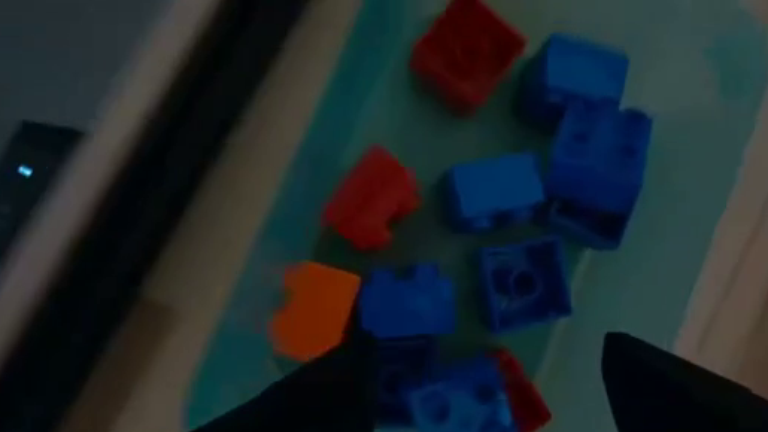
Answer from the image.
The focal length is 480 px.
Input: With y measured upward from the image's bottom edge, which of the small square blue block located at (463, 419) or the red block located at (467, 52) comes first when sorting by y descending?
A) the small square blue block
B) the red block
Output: B
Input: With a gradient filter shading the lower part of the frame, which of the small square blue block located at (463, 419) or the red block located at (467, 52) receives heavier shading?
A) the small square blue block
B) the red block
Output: A
